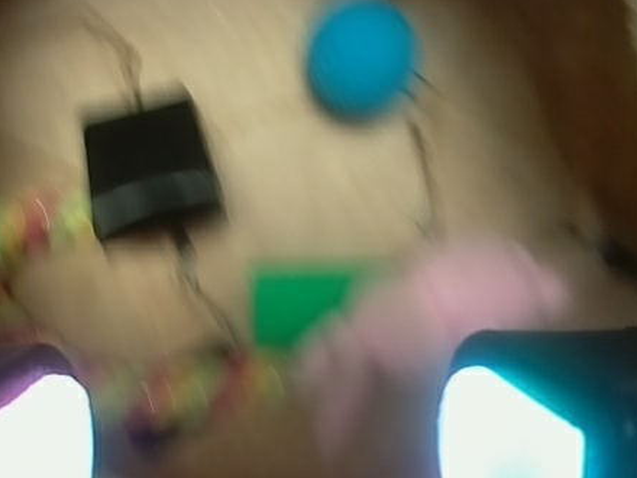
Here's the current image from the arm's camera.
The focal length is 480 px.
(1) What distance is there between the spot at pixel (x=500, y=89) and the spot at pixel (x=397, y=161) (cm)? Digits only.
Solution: 4.7
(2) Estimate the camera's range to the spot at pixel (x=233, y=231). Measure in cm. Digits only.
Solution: 17.7
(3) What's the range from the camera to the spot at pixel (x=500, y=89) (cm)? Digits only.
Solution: 18.4
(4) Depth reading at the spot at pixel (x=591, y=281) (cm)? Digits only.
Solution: 17.3
